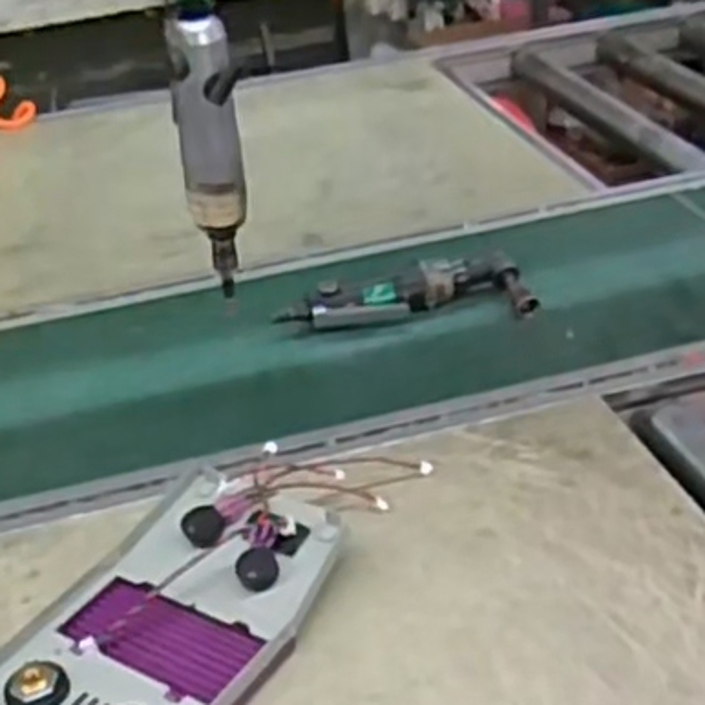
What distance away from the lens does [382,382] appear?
0.942 meters

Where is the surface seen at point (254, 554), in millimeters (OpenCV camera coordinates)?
(-64, 133, 700)

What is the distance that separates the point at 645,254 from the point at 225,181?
1.752 feet

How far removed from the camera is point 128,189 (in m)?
1.369

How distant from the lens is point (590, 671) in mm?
640

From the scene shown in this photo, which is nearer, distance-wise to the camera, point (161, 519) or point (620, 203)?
point (161, 519)

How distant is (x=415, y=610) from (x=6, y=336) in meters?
0.570

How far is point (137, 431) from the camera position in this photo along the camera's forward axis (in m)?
0.896

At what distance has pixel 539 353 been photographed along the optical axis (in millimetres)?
968

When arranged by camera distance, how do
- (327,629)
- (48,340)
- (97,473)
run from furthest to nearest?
1. (48,340)
2. (97,473)
3. (327,629)

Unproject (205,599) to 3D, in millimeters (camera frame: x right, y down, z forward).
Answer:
(-96, 163, 695)

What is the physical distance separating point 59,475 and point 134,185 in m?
0.587

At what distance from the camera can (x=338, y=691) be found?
64.3 centimetres

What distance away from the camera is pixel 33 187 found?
56.11 inches

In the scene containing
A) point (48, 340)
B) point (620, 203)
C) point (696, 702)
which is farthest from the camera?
point (620, 203)

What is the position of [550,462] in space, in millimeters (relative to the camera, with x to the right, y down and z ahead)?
(151, 85, 818)

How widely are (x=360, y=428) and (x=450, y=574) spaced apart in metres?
0.200

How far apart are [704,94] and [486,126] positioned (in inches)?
15.90

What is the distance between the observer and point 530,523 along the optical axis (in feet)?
2.493

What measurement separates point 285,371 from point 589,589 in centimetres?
36.1

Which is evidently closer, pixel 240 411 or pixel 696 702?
pixel 696 702

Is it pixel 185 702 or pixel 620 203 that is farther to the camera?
pixel 620 203

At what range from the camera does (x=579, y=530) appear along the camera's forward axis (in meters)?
0.749
